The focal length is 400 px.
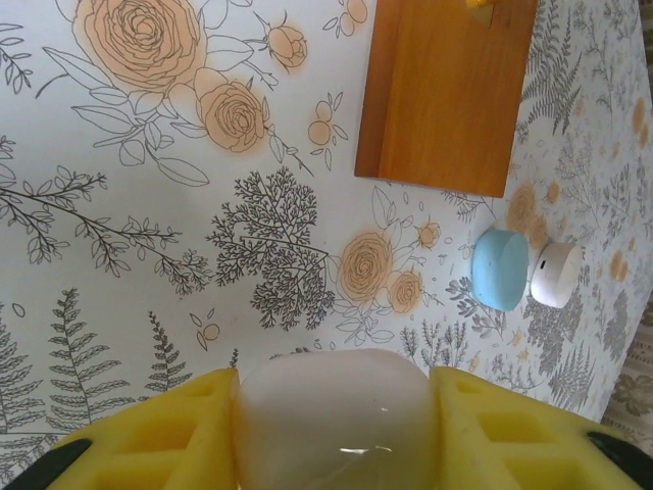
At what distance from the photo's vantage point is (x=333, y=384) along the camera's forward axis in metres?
0.080

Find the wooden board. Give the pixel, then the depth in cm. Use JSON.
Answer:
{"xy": [444, 92], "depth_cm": 21.0}

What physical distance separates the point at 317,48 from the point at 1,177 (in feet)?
0.425

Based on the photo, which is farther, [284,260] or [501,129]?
[501,129]

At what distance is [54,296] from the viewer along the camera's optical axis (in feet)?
0.435

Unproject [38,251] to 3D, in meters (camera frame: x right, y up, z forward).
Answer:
(-0.095, -0.002, 0.128)

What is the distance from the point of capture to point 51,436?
0.140 m

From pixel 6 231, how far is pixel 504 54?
260mm

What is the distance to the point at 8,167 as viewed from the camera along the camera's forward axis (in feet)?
0.391

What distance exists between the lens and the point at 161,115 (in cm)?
14.3

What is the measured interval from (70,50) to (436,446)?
0.494ft

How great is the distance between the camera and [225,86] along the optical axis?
155mm

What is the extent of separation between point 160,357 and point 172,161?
7.8cm

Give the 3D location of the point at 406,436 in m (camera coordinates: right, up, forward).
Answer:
(0.015, -0.038, 0.078)

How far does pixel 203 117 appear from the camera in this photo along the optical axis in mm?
152

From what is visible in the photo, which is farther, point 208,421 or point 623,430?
point 623,430

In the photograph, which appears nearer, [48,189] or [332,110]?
[48,189]

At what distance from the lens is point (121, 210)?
141mm
